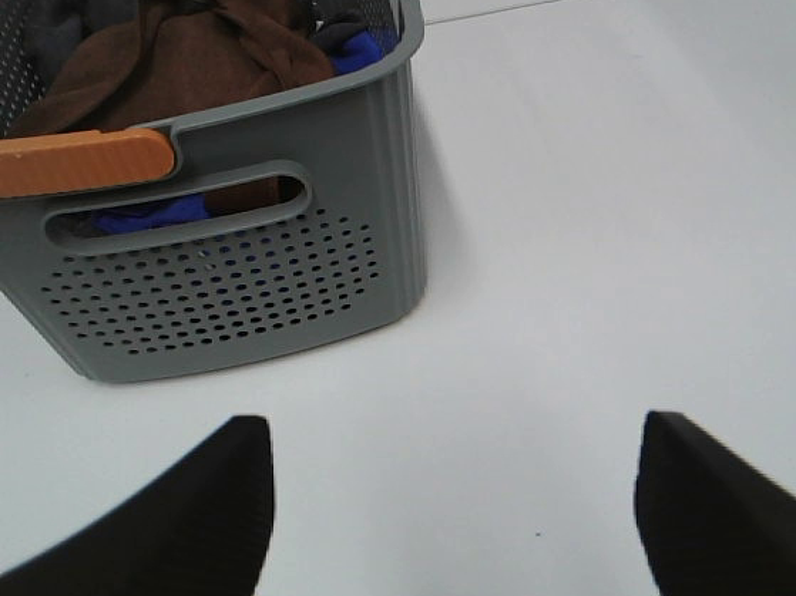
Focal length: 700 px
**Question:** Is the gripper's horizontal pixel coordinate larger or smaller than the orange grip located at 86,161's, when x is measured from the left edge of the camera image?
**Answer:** Larger.

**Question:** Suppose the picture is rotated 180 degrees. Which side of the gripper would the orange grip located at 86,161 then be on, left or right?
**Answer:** Right.

